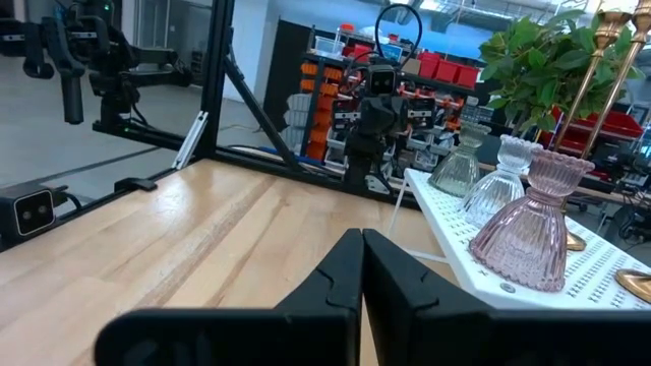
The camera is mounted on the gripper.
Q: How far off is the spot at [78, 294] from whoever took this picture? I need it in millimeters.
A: 309 millimeters
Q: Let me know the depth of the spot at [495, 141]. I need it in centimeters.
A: 216.3 centimeters
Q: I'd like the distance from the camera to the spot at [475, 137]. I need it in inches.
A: 16.7 inches
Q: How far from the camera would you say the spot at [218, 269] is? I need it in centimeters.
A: 39.2 centimeters
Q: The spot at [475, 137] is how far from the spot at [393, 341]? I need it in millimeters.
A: 406 millimeters
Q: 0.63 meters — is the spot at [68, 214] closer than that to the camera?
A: yes
